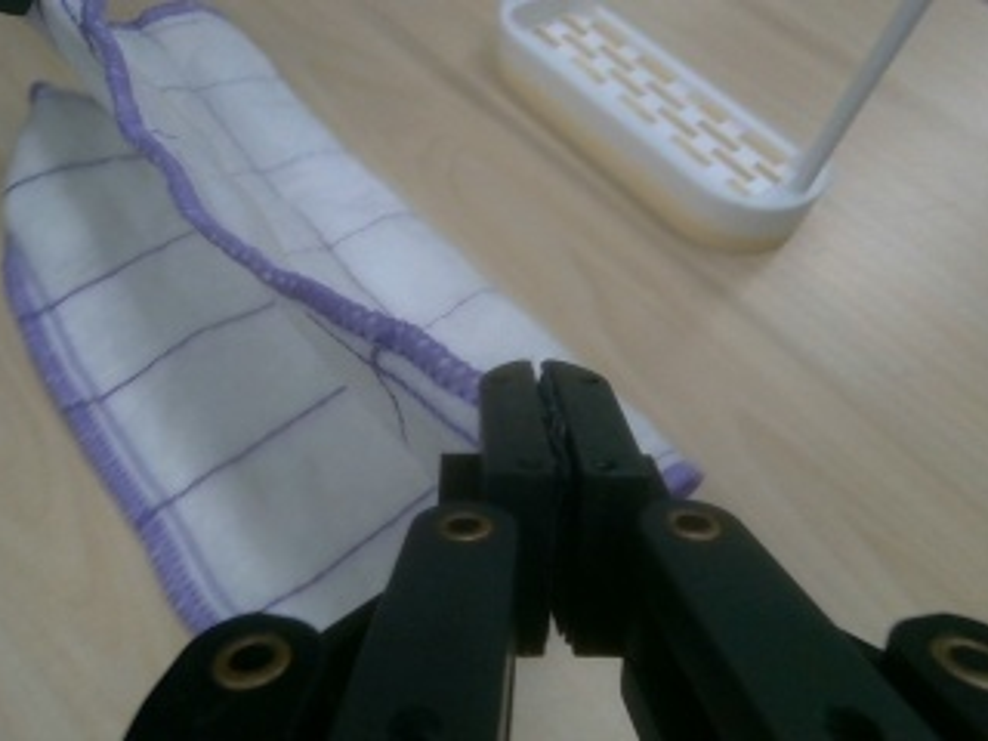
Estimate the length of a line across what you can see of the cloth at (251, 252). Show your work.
True size ≈ 14.4 cm
Edge pixels: (74, 434), (348, 154)
Size in the image = √((348 − 74)² + (434 − 154)²) = 392 px
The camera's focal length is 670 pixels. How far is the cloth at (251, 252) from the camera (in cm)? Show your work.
Distance = focal length × true size ÷ size in the image = 670 × 14.4 ÷ 392 = 24.6 cm
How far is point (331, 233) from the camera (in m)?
0.245
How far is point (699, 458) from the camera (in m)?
0.217
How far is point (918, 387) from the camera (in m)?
0.240
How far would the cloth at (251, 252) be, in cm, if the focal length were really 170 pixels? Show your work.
Distance = focal length × true size ÷ size in the image = 170 × 14.4 ÷ 392 = 6.2 cm
